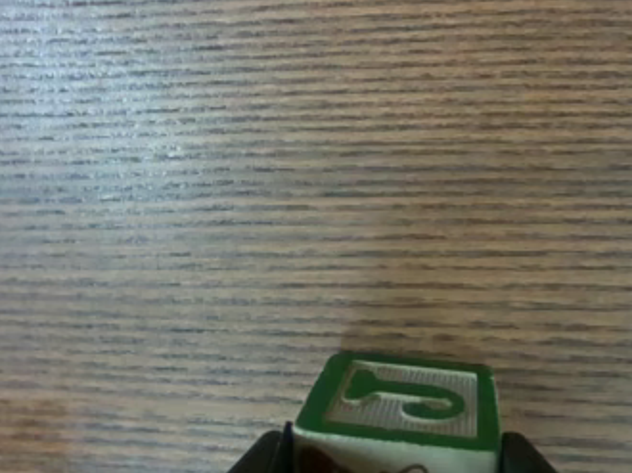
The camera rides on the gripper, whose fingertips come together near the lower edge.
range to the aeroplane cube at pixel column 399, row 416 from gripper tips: 0.3 inches
